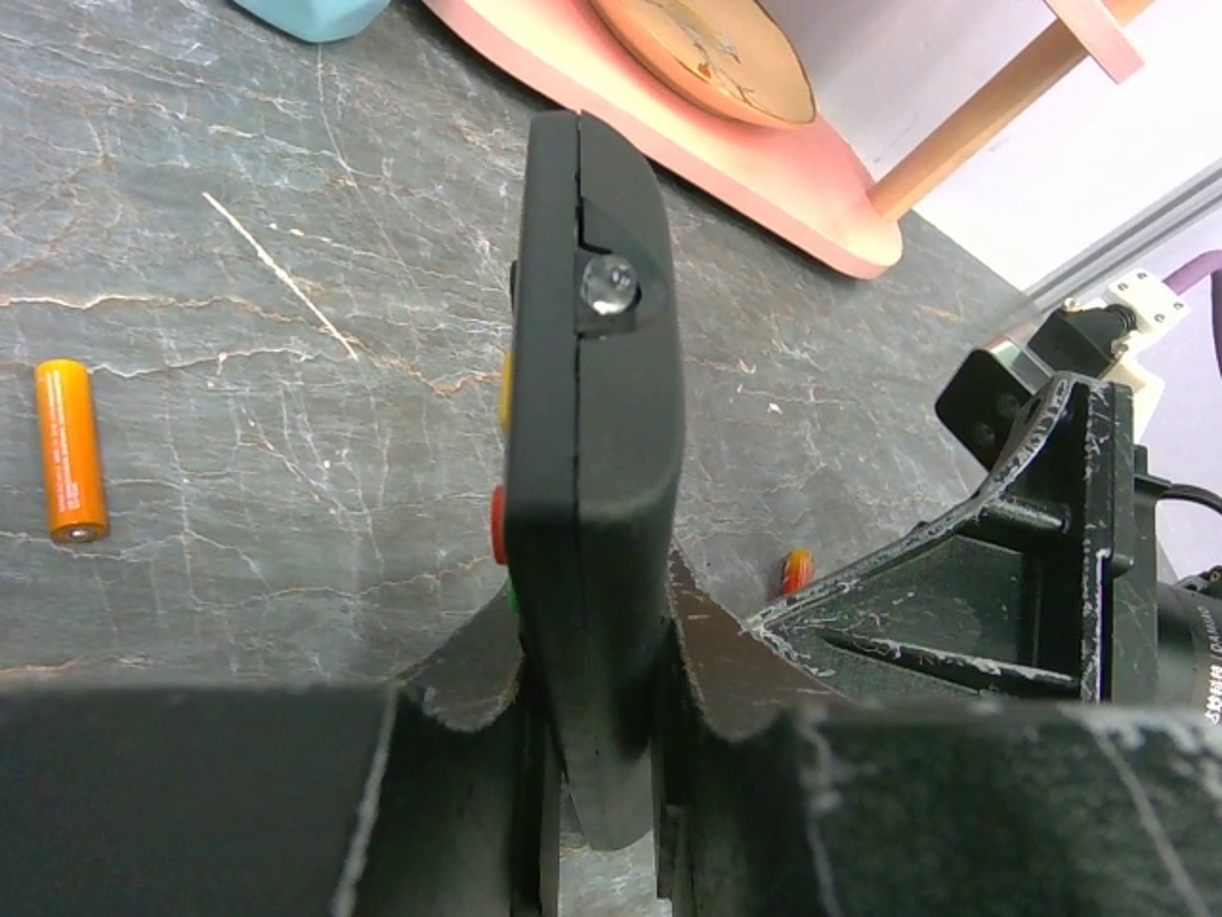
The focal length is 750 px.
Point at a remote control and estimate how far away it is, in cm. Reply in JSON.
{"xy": [592, 383], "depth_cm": 6.2}
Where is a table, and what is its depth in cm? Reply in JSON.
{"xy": [287, 230], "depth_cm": 24.3}
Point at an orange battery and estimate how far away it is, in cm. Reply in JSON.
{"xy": [73, 451], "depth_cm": 16.4}
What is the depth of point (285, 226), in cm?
24.3
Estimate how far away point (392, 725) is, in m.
0.035
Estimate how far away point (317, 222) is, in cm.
25.2
